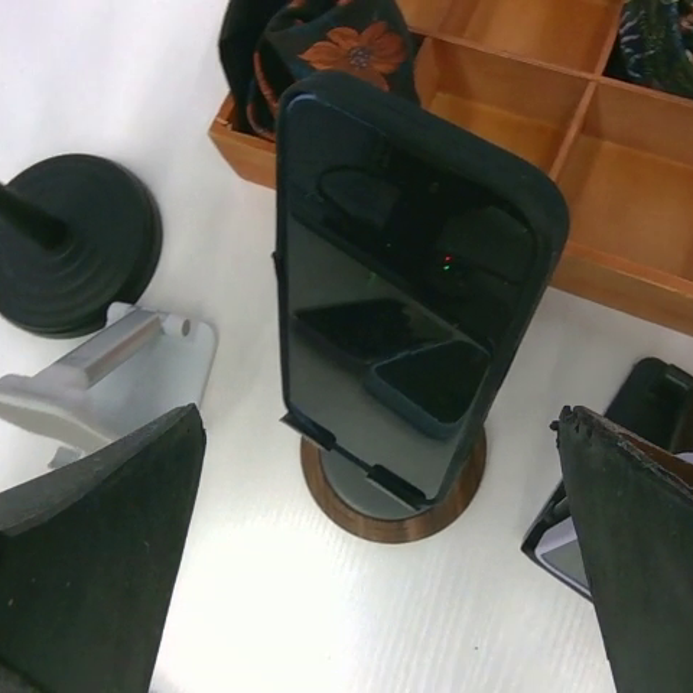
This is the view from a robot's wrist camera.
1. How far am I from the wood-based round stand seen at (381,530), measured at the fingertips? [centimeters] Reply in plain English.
Right now, the wood-based round stand seen at (381,530) is 17.1 cm from the gripper tips.
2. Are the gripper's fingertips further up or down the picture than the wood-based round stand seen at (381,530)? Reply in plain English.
The gripper's fingertips are further up in the picture.
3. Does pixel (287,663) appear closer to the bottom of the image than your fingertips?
Yes.
